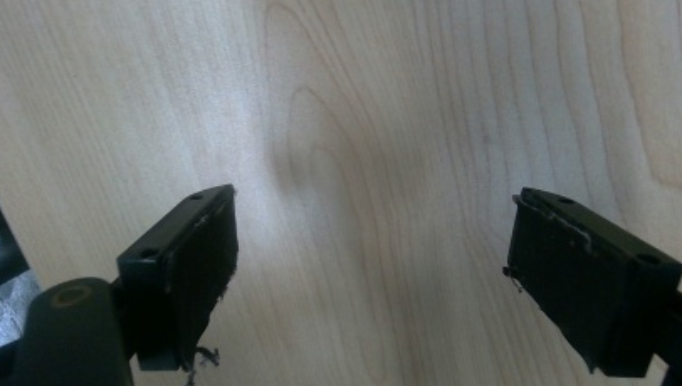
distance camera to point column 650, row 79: 0.129 metres
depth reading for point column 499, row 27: 0.125 metres
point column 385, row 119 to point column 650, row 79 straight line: 0.095 metres
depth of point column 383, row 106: 0.131 metres
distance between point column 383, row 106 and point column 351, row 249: 0.055 metres
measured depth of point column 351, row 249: 0.143 metres
